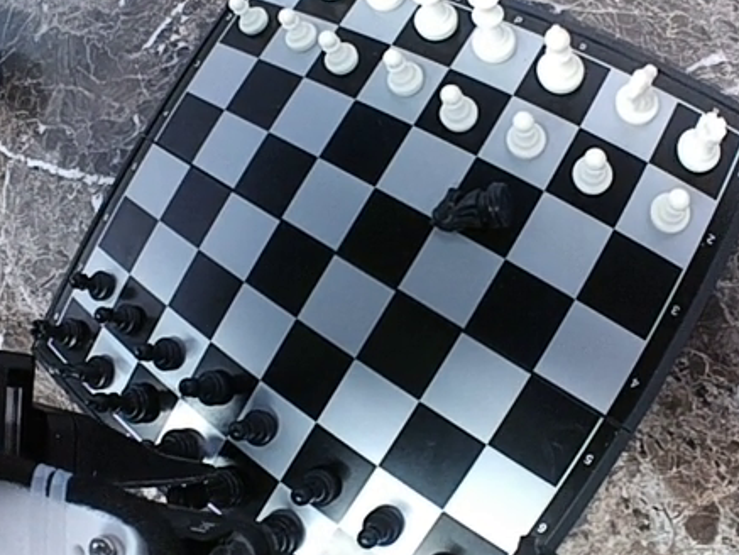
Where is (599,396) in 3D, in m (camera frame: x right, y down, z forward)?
(0.086, 0.044, 0.202)

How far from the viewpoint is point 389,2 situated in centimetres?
25.3

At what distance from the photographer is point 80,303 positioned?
28.8 centimetres

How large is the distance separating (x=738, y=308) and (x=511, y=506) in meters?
0.122

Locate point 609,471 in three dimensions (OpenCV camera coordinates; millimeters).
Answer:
(90, 73, 197)

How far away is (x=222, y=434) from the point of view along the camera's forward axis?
0.248 m

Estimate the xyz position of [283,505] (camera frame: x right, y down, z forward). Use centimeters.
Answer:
(-3.7, 9.7, 23.3)

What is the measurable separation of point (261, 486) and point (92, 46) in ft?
1.017

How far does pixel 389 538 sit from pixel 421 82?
0.624 ft

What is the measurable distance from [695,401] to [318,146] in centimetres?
19.5

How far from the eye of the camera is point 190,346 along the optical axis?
0.260m

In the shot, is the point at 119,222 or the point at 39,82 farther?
the point at 39,82

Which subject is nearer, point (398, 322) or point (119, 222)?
point (398, 322)

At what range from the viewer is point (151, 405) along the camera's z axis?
25.9 centimetres

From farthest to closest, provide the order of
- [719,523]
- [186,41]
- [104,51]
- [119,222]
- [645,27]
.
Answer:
[104,51] > [186,41] > [119,222] > [645,27] > [719,523]

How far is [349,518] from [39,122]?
33.1 cm

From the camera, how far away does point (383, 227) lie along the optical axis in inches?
9.44

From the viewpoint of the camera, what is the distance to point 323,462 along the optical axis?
23.1cm

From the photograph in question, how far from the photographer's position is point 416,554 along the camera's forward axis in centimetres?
21.3

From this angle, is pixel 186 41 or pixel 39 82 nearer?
pixel 186 41

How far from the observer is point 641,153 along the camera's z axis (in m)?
0.211

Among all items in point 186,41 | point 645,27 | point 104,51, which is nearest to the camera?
point 645,27

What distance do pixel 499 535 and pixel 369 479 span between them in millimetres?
57
